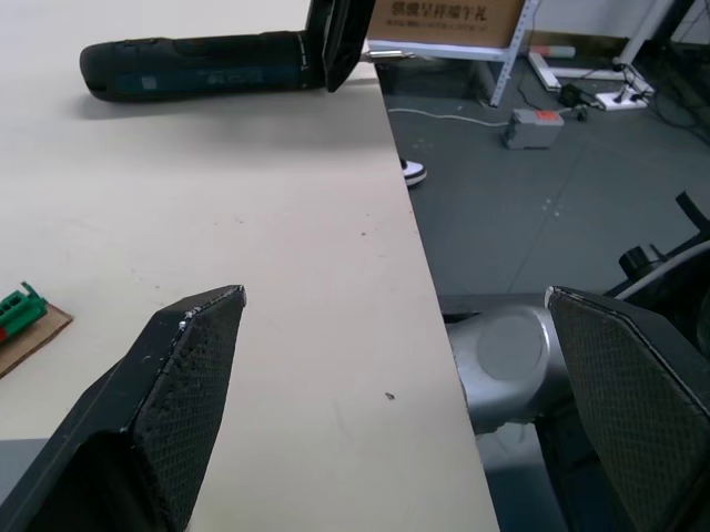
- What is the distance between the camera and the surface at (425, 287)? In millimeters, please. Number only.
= 232
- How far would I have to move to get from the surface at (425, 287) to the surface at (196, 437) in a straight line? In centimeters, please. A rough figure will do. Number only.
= 17
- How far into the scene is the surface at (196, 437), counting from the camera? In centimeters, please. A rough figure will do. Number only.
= 7
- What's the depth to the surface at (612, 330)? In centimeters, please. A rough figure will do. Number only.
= 8
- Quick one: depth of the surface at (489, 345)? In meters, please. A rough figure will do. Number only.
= 0.36
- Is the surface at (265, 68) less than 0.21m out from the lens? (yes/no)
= No.
